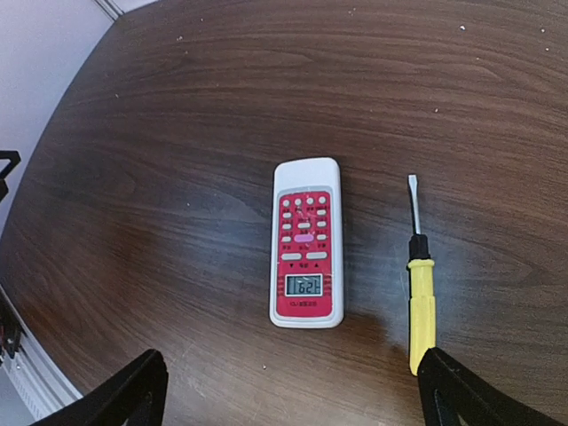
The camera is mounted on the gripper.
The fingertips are 12.7 cm off the work surface.
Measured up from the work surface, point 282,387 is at 0.0 cm.
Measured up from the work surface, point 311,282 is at 1.7 cm.
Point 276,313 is 1.6 cm above the work surface.
